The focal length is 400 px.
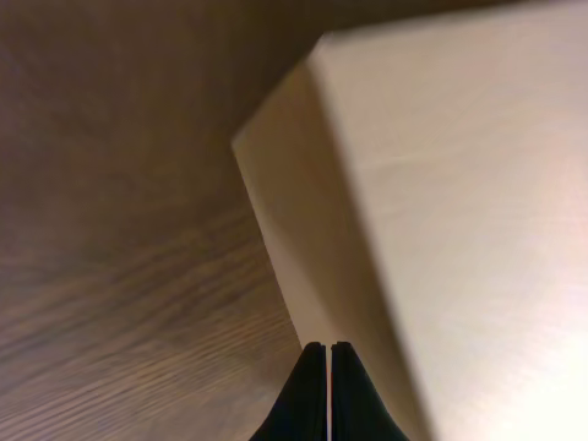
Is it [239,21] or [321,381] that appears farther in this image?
[239,21]

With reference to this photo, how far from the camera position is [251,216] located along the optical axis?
0.183 m

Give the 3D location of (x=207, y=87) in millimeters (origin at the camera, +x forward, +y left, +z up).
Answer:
(179, 37, 58)

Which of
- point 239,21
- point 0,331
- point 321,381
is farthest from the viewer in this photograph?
point 239,21

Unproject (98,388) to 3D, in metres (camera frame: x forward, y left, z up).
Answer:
(0.163, 0.076, -0.066)

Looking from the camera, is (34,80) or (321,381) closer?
(321,381)

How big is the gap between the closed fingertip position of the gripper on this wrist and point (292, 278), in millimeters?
68

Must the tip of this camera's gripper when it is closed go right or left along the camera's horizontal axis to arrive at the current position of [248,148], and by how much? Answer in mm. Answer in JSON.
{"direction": "left", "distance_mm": 27}

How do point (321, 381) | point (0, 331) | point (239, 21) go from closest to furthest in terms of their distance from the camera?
point (321, 381) → point (0, 331) → point (239, 21)

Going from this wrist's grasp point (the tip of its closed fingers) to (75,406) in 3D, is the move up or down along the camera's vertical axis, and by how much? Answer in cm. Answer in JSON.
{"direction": "down", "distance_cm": 3.7}

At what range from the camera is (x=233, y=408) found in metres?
0.178

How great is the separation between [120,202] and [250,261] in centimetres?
5.8

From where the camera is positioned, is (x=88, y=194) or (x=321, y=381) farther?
(x=88, y=194)

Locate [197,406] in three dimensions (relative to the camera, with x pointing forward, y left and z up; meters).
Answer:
(0.174, 0.041, -0.079)

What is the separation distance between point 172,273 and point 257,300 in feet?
0.127

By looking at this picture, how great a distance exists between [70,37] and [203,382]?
5.91 inches

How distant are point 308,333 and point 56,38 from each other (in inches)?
6.02

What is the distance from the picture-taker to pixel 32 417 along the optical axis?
6.15 inches

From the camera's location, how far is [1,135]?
156 mm

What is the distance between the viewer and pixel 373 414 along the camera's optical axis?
0.198 ft

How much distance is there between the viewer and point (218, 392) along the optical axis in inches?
6.95

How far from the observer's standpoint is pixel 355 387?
69mm

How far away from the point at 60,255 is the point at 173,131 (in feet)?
0.213

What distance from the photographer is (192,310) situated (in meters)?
0.174

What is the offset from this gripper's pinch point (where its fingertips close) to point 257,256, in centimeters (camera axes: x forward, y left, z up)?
(8.9, 2.5, 1.8)

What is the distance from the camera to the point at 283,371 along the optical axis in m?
0.185

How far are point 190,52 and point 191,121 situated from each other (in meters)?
0.031
